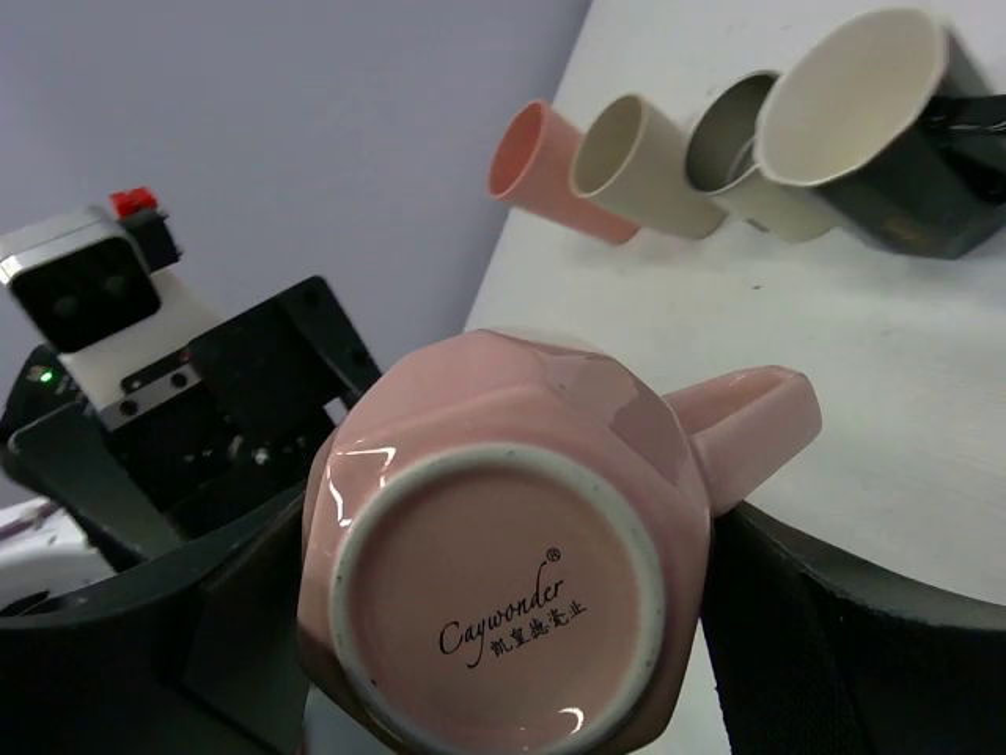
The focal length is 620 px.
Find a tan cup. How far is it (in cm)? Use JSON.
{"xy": [626, 172], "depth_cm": 40.7}
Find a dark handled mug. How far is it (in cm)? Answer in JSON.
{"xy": [877, 125], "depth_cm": 25.2}
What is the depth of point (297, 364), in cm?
24.8
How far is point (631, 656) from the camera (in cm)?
8.3
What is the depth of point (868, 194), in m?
0.257
